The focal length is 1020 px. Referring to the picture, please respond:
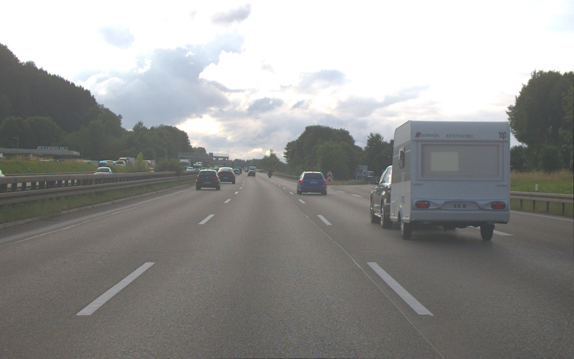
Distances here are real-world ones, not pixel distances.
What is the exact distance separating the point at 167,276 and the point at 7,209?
14214mm

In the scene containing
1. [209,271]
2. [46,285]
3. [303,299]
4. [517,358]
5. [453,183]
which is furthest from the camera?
[453,183]

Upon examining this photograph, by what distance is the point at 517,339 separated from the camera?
9235mm

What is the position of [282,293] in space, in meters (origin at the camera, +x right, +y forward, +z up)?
(-0.03, 12.64, -1.44)

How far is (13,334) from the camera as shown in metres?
9.36

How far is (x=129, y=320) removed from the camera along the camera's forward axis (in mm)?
10285

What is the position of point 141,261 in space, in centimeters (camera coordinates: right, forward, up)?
(-234, 1672, -138)

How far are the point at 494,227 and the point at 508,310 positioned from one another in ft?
31.9

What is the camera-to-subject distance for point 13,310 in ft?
35.9

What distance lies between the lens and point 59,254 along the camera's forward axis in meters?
17.8

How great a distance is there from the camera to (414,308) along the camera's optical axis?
11.2 m

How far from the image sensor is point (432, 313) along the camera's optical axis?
1088 centimetres

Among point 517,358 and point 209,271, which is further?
point 209,271

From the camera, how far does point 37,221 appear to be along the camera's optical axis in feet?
91.7

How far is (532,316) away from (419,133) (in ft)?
32.9

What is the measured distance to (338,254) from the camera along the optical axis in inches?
722

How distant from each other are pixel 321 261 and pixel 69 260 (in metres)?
4.14

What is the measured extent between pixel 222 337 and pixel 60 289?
160 inches

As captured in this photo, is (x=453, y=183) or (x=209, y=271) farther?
(x=453, y=183)

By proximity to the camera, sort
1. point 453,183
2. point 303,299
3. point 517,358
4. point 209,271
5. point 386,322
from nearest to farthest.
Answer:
point 517,358 → point 386,322 → point 303,299 → point 209,271 → point 453,183

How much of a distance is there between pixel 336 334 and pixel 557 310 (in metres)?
2.96

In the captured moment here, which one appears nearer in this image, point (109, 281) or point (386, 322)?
point (386, 322)

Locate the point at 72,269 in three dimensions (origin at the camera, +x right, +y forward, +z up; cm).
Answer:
(-317, 1525, -139)
